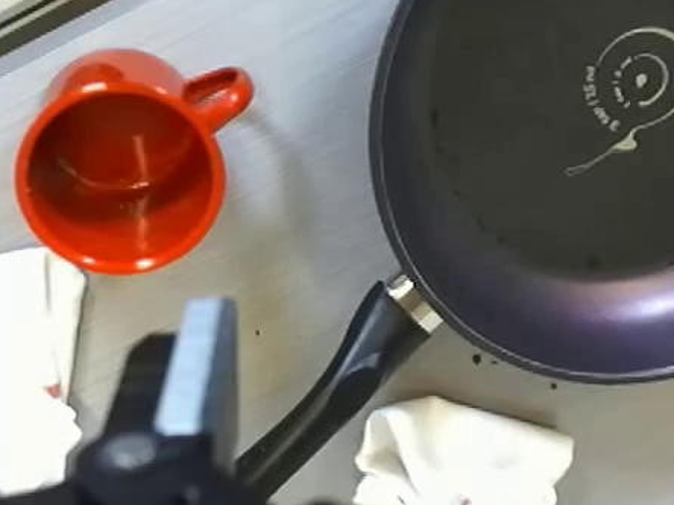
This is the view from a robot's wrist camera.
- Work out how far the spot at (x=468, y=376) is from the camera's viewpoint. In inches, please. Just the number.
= 26.0
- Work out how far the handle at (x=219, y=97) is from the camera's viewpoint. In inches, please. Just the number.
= 20.9
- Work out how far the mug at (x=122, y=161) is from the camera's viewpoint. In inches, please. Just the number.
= 22.7
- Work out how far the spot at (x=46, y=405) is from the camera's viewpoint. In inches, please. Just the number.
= 24.1
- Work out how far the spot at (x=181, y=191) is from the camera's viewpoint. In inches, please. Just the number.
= 22.1
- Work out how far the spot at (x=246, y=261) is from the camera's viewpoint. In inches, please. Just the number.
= 24.1
